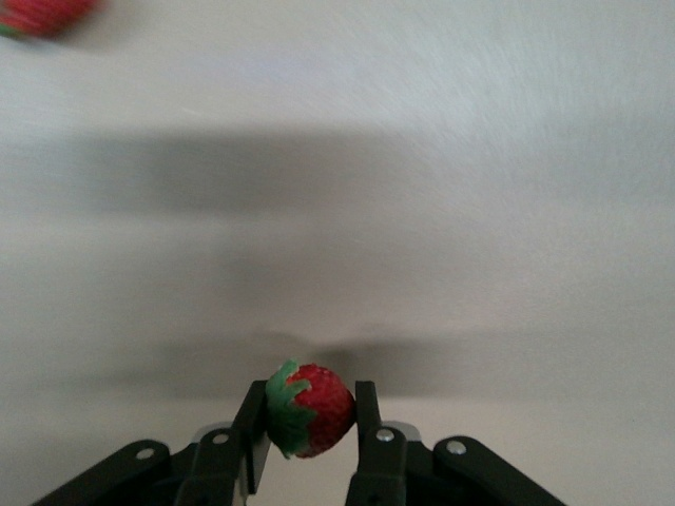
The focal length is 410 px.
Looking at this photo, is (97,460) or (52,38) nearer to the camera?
(52,38)

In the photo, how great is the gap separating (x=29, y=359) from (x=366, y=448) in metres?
0.155

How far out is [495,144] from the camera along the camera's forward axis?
0.144 metres

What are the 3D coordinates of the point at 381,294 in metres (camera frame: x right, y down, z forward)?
(0.016, 0.016, 0.162)

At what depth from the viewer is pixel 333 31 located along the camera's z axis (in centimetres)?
13.5

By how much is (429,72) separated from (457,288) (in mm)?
80

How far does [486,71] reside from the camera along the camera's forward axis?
0.451 ft

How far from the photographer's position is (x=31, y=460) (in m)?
0.190

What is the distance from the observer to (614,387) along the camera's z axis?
0.567 feet

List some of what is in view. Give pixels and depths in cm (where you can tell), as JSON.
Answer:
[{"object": "blurred strawberry", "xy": [43, 15]}, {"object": "small red strawberry", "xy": [309, 410], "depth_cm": 13.1}]

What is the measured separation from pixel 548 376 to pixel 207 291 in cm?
14.7

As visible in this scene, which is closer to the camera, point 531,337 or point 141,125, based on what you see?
point 141,125

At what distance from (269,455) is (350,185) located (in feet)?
0.424

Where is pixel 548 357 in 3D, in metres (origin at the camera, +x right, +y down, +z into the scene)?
(0.087, 0.043, 0.169)

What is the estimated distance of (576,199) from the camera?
5.89 inches

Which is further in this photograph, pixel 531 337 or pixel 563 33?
pixel 531 337

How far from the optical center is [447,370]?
0.172 meters

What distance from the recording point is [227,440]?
0.380 ft
